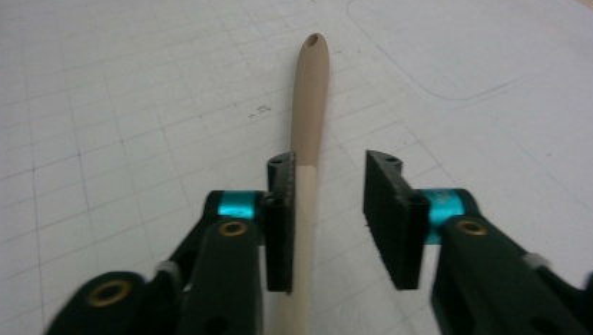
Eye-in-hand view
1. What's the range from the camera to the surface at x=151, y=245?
15.1 cm
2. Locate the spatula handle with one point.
x=308, y=103
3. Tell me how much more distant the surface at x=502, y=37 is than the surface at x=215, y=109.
5.2 cm
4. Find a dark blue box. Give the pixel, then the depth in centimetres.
I'd need a view that shows the dark blue box, and this one doesn't.
